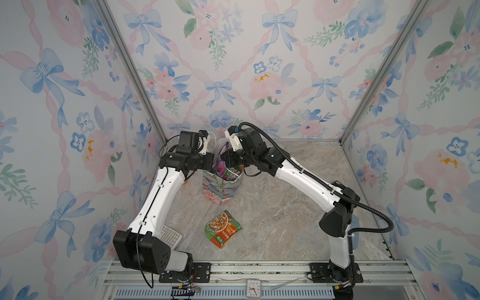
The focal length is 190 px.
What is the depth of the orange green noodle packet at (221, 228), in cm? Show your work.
Actual size: about 13.6 cm
Edges: (210, 239), (232, 218)
Apparent size = sqrt((232 - 210)^2 + (239 - 218)^2) = 30 px
Distance from the camera = focal length * actual size / apparent size = 190 * 13.6 / 30 = 86.1 cm
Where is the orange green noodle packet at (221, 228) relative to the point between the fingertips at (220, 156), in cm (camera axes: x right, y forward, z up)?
-0.9, 10.3, -32.8
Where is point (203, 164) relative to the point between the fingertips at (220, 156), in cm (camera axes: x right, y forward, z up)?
-5.5, -7.1, -3.0
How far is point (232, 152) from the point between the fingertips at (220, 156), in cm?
10.5
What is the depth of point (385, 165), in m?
0.903
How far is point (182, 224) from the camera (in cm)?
88.5
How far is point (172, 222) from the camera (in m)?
0.887
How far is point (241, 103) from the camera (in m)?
1.066
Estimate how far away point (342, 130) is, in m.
1.209
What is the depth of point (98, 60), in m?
0.703
